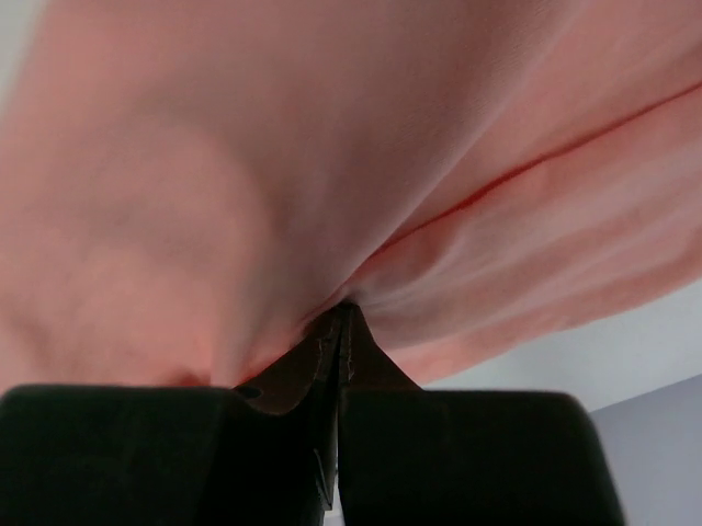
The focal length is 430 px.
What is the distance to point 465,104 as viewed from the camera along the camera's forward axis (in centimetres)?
9.1

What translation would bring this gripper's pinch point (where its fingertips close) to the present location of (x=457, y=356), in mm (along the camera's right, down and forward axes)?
(50, 25, 45)

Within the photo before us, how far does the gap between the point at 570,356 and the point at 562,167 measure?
0.191 m

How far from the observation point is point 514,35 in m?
0.081

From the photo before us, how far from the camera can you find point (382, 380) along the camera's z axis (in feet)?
0.269

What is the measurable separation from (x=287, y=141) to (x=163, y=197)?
1.27 inches

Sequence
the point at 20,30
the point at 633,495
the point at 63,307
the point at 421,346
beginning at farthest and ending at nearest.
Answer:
the point at 633,495, the point at 421,346, the point at 63,307, the point at 20,30

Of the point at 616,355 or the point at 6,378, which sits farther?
the point at 616,355

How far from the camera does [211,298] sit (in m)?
0.128

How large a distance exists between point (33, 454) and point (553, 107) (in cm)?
11.1

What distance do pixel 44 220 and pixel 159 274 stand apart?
30 millimetres

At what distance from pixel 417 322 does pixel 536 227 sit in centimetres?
5.7

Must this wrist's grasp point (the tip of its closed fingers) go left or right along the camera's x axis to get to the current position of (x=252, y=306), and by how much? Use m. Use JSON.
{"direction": "left", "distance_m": 0.027}

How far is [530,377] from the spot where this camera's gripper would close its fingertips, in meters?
0.186

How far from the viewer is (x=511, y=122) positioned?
4.05 inches

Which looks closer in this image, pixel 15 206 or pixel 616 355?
pixel 15 206

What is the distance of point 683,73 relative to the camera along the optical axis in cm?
10.0

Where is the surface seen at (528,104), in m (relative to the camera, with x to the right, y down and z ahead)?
(0.039, -0.036, 0.099)

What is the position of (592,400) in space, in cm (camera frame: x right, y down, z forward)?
(20.3, 12.2, 37.3)

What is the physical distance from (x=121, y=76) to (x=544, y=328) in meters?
0.173

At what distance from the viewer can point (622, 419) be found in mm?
427

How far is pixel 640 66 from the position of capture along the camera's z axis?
96 millimetres

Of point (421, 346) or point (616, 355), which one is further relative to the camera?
point (616, 355)

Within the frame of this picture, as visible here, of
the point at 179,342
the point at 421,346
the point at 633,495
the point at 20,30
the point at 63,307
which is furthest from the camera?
the point at 633,495

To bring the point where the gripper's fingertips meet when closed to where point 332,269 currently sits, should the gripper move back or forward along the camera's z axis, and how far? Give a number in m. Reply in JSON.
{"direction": "back", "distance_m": 0.023}

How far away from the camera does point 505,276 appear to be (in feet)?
0.475

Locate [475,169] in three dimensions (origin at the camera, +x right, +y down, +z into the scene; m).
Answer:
(0.030, -0.024, 0.113)
